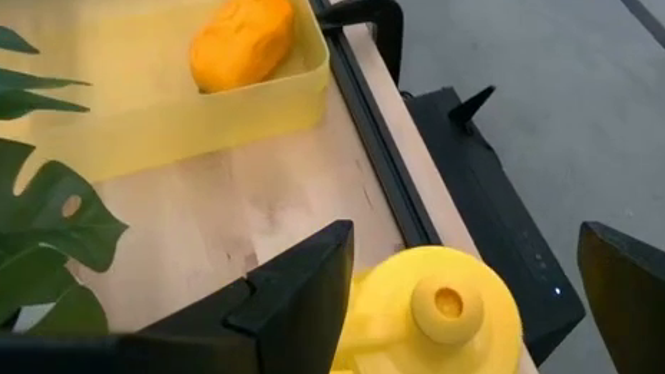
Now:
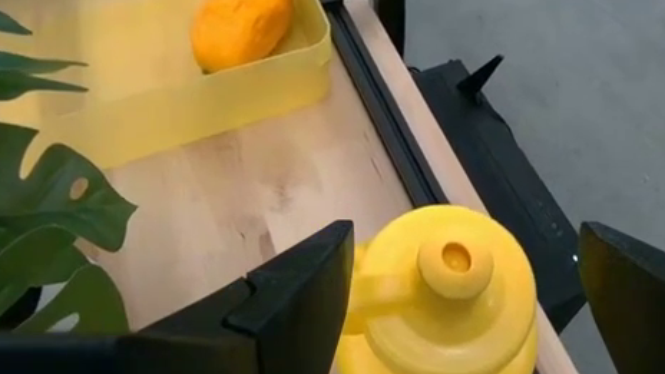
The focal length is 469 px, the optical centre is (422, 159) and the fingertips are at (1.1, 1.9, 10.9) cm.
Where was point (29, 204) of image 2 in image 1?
[21, 221]
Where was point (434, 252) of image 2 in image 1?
[427, 296]
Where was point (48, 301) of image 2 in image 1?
[34, 322]
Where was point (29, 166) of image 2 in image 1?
[23, 183]
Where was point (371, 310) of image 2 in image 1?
[362, 348]
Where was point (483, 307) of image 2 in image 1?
[471, 352]
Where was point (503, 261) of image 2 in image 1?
[493, 309]
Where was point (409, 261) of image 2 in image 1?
[401, 302]
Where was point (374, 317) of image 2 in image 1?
[364, 354]
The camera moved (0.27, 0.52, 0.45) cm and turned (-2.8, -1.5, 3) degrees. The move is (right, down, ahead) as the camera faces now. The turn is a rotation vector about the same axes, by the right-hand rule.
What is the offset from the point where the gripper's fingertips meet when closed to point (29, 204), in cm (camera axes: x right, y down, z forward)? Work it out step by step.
Match in image 1: (21, 221)
Lens distortion: small
With the camera's turn undone = (21, 221) rotated by (2.8, 1.5, -3) degrees = (47, 217)
Parallax in x = 47 - 29 = 18 px
Pixels from centre = 47 - 422 = -375 px
Depth = (focal length × move right - pixels from centre × move ahead) / parallax = (469 × 0.27 - (-375) × 0.45) / 18 = (126.63 - (-168.75)) / 18 = 295.38 / 18 = 16.4 cm
Right of the camera ≈ -13.9 cm
Down from the camera ≈ 1.6 cm
Offset = (right, down, depth) - fingertips = (-13.9, 1.6, 16.4) - (1.1, 1.9, 10.9) = (-15.0, -0.3, 5.5) cm
If I closed now, would that point be between the fingertips? no
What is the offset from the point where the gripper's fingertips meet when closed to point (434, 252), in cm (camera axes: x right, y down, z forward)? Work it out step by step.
Match in image 1: (427, 296)
Lens distortion: small
With the camera's turn undone = (427, 296) rotated by (2.8, 1.5, -3) degrees = (446, 271)
Parallax in y = 271 - 252 = 19 px
Pixels from centre = 271 - 159 = 112 px
Depth = (focal length × move down - pixels from centre × move ahead) / parallax = (469 × 0.52 - 112 × 0.45) / 19 = (243.88 - 50.4) / 19 = 193.48 / 19 = 10.2 cm
Right of the camera = (x - centre x) × depth / focal length = (434 - 422) × 10.2 / 469 = 0.3 cm
Down from the camera = (y - centre y) × depth / focal length = (252 - 159) × 10.2 / 469 = 2.0 cm
Offset = (right, down, depth) - fingertips = (0.3, 2.0, 10.2) - (1.1, 1.9, 10.9) = (-0.8, 0.1, -0.7) cm
If I closed now, would that point be between the fingertips? yes
